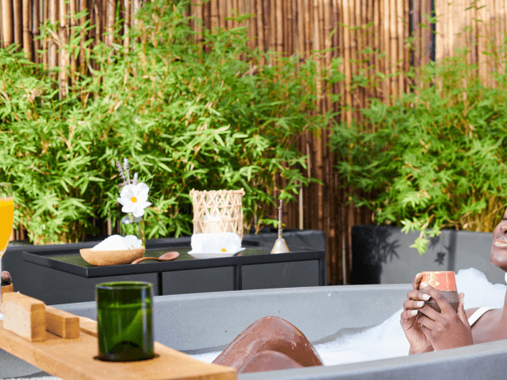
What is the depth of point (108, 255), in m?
1.930
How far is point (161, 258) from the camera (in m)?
2.066
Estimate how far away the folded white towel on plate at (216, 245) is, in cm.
228.3
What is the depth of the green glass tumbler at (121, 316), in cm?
67.9
